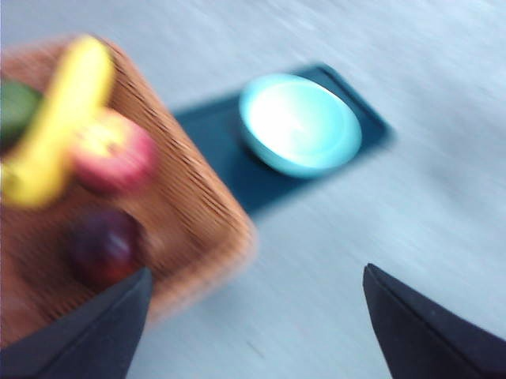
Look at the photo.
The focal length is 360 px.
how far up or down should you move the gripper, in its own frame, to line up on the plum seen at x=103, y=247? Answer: down by 59mm
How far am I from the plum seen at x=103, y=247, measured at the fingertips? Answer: ~178mm
